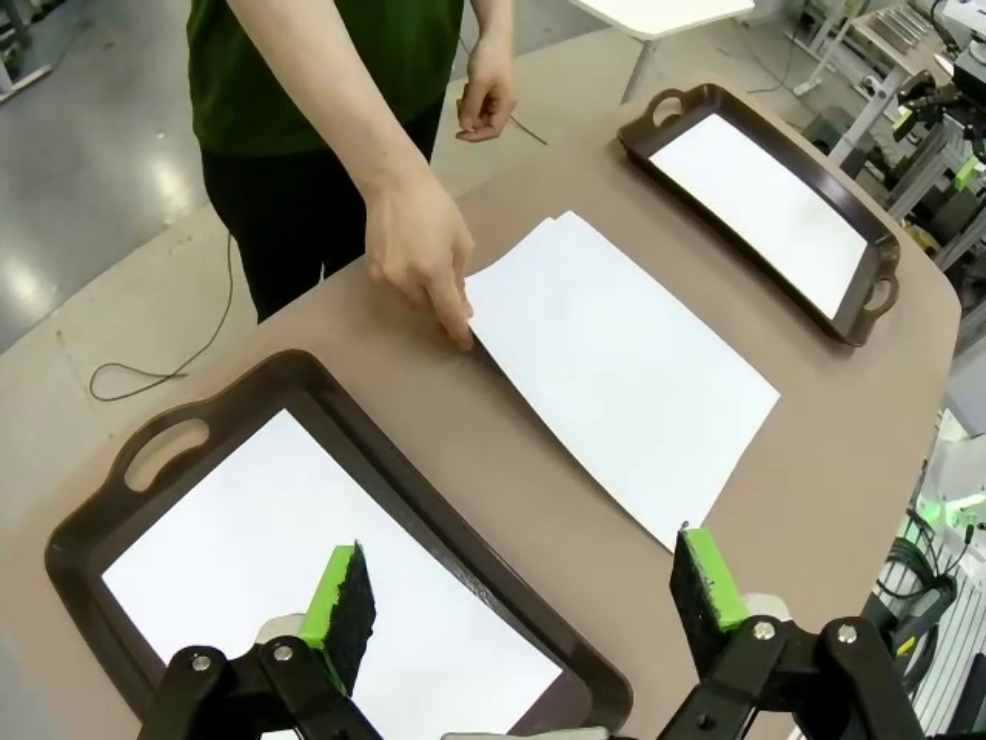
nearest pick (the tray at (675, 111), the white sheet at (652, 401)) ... The white sheet.
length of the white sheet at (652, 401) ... 29.9cm.
